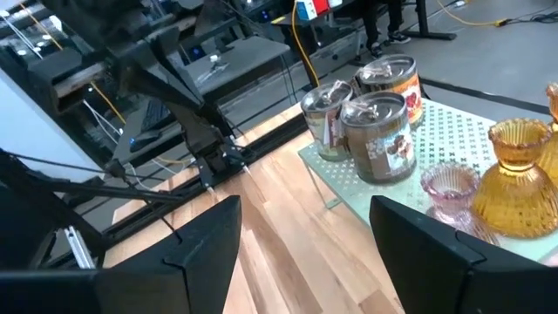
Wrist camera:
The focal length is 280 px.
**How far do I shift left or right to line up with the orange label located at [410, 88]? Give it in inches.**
6.1 to the right

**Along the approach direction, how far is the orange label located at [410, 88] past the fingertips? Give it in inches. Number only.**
11.3

